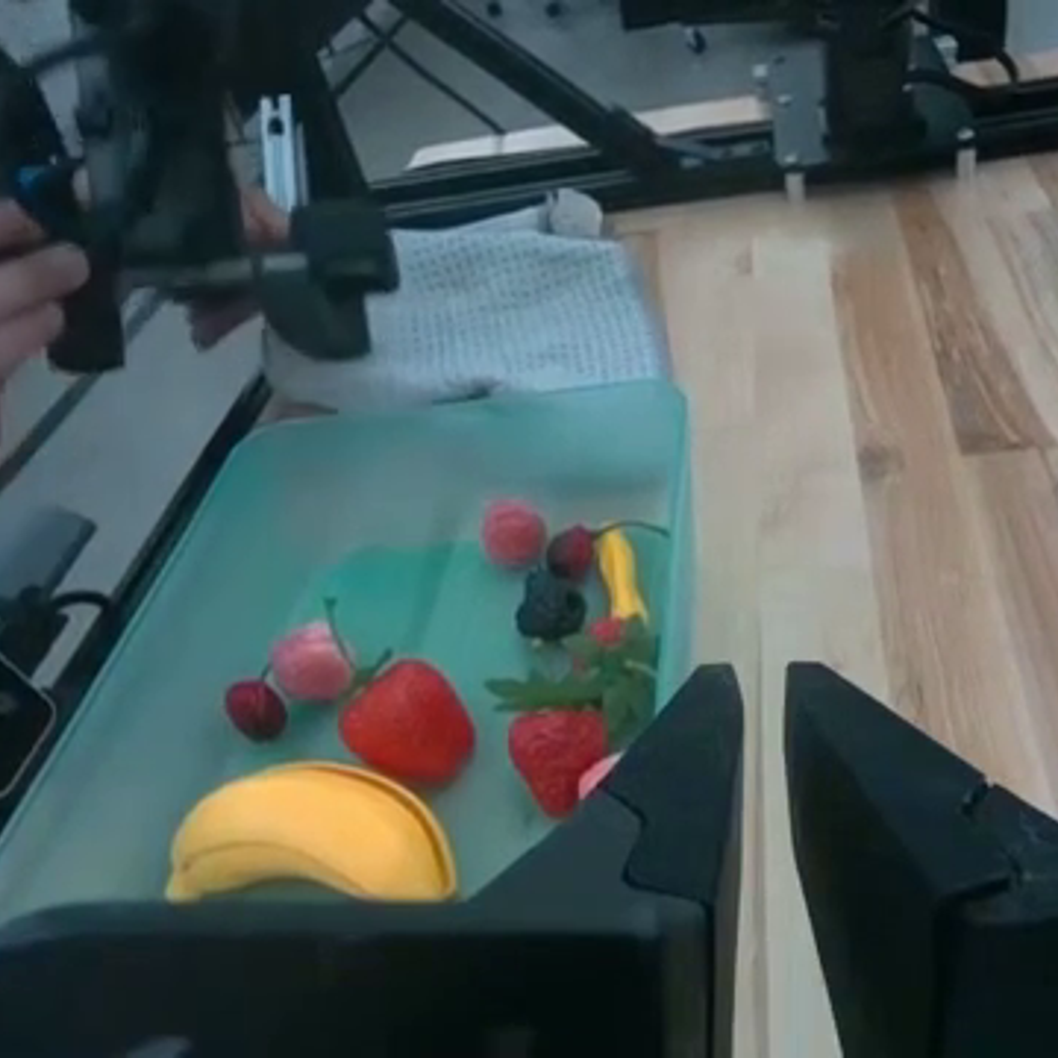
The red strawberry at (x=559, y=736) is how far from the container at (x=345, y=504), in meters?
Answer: 0.208 m
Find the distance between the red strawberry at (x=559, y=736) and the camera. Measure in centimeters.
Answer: 25.5 cm
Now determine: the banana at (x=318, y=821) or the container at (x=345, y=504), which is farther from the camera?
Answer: the container
